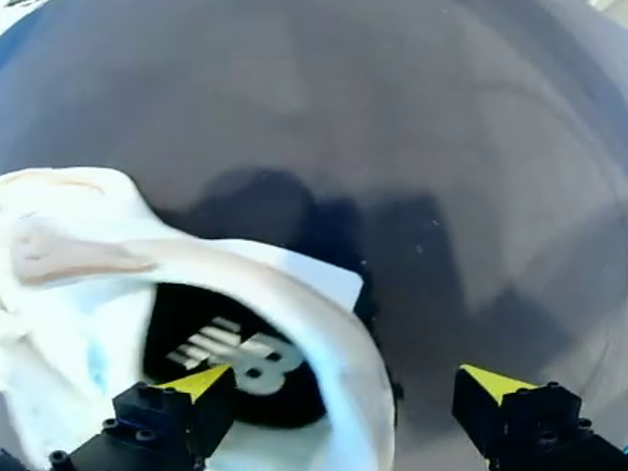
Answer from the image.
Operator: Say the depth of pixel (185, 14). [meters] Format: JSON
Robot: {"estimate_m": 0.168}
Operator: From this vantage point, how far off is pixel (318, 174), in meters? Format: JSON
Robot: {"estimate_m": 0.175}
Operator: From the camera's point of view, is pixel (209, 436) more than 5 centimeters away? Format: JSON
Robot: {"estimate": true}
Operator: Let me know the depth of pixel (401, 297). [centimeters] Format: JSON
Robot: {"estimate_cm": 17.8}
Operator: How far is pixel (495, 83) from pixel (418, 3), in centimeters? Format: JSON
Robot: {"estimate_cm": 8.4}
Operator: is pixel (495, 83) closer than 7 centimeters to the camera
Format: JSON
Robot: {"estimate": false}
